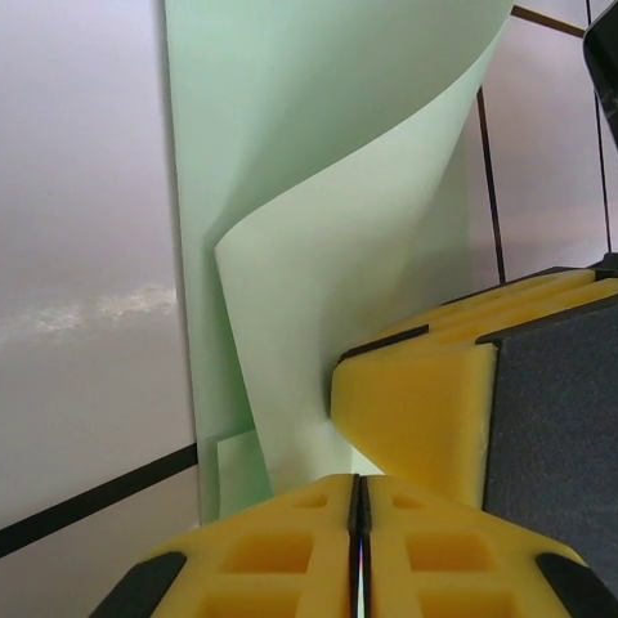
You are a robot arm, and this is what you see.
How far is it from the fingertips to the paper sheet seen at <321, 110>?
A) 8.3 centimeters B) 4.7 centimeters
A
